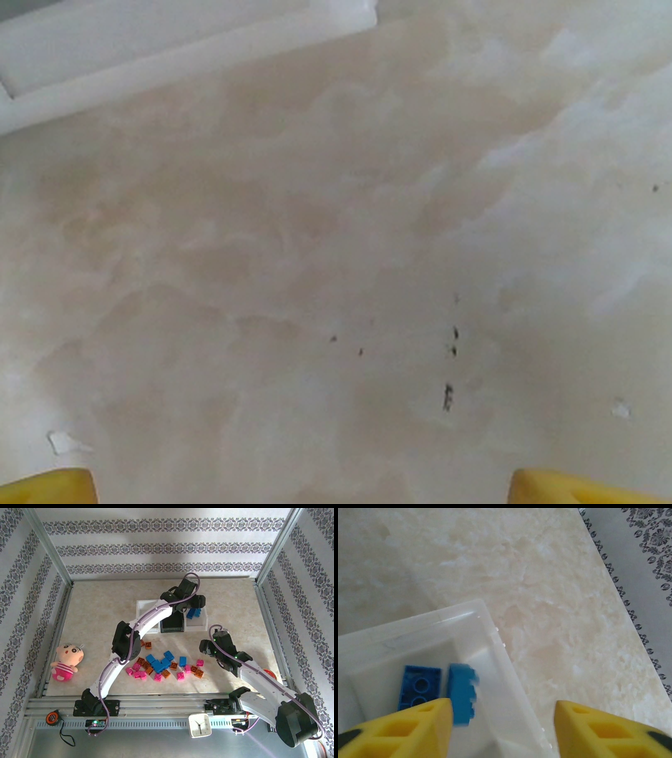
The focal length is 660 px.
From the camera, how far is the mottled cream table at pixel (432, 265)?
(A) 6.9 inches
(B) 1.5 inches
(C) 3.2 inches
A
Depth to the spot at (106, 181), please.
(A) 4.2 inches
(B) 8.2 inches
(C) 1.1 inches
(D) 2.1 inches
B
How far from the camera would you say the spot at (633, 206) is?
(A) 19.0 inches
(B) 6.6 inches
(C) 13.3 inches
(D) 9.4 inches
B
